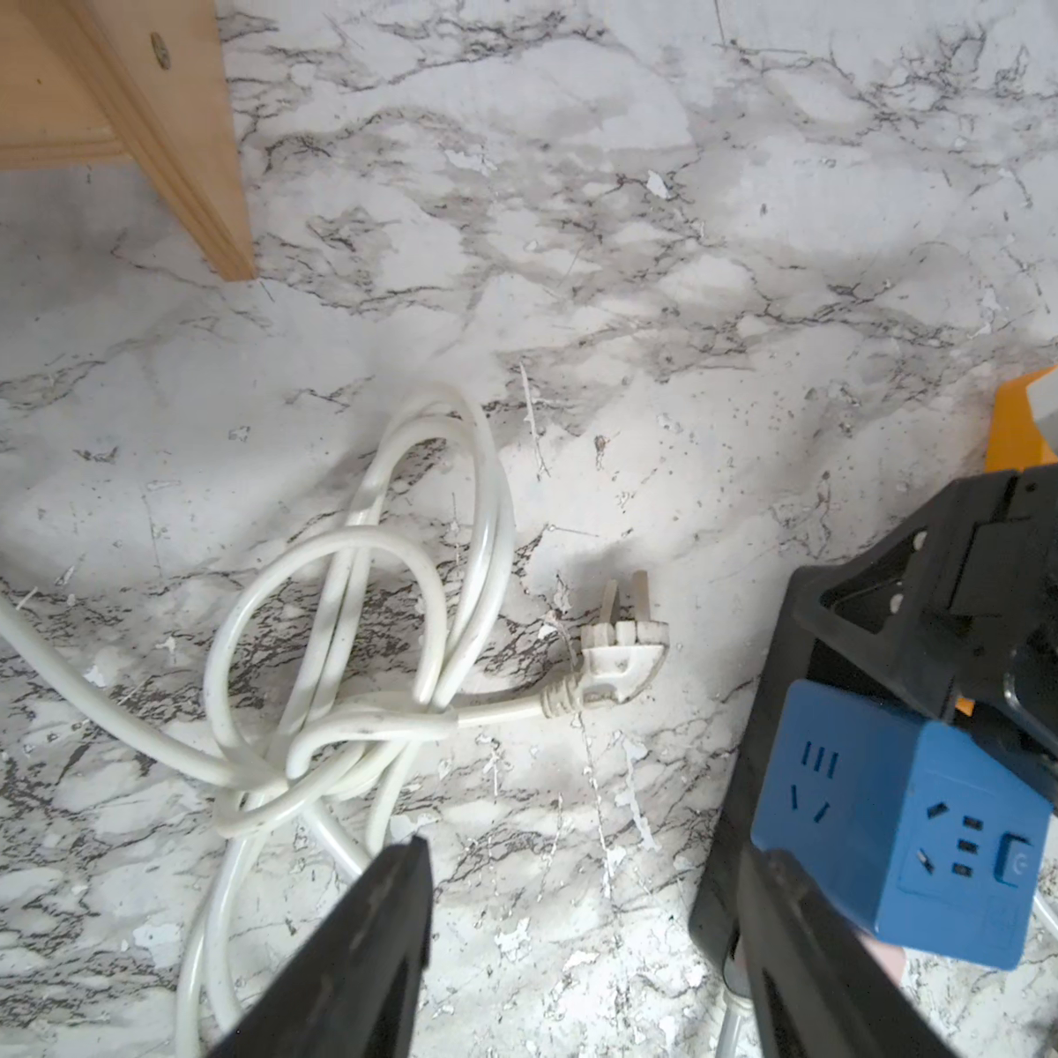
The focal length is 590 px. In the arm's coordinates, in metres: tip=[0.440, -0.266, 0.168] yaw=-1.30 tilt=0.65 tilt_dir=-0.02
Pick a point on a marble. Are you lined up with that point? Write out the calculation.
Marble: at (729, 233)
Going straight down, the gripper lands at: (502, 730)
Offset right in the picture ≈ 0.102 m
Offset up in the picture ≈ 0.211 m
Picture right, in the arm's axes = (cos(yaw), sin(yaw)) = (cos(-1.30), sin(-1.30)) = (0.267, -0.964)
Picture up, in the arm's axes = (-sin(yaw), cos(yaw)) = (0.964, 0.267)
Move = offset right × picture right + offset up × picture up = 0.102 × (0.267, -0.964) + 0.211 × (0.964, 0.267) = (0.231, -0.042) m
Goal = tip + move = (0.440, -0.266) + (0.231, -0.042) = (0.671, -0.308) m
Distance to move = √(0.231² + (-0.042)²) = 0.235 m
Lined up (within 0.02 m)? 0.235 ≥ 0.02, so no
